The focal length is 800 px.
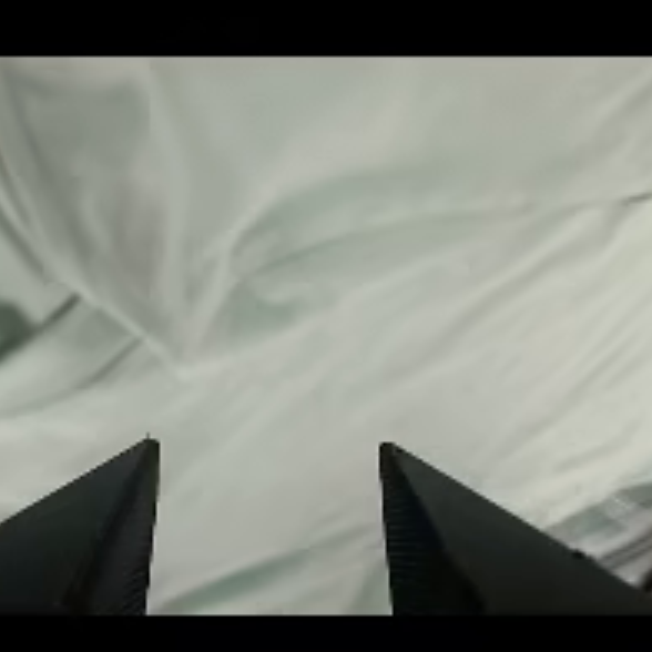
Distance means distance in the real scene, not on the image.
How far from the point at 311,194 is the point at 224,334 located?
4.7cm

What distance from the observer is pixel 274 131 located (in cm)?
19.5

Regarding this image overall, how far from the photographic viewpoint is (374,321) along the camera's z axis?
26.3 centimetres

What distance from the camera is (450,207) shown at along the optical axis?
0.819 ft

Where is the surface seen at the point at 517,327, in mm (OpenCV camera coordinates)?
(74, 1, 315)

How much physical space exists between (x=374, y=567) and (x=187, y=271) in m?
0.22

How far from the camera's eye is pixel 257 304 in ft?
0.75

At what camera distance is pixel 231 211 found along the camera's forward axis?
0.663ft

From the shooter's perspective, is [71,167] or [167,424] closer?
[71,167]

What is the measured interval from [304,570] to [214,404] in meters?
0.13

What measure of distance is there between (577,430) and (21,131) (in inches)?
12.81

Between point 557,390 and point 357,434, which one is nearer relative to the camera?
point 357,434

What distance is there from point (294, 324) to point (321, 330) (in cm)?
1.2

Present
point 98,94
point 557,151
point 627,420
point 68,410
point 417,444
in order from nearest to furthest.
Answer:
point 98,94
point 68,410
point 557,151
point 417,444
point 627,420

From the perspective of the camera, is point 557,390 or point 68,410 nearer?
point 68,410

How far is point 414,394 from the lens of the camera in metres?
0.30

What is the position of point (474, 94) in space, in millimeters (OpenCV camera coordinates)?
(41, -64, 226)

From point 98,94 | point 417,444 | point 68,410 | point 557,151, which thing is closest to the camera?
point 98,94

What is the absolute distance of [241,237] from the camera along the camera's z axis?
20.9 centimetres

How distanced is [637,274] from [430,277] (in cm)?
12.3

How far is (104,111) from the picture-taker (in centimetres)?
16.7

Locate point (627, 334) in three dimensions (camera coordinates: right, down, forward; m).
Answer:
(0.137, 0.004, 0.372)

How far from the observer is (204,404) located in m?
0.24
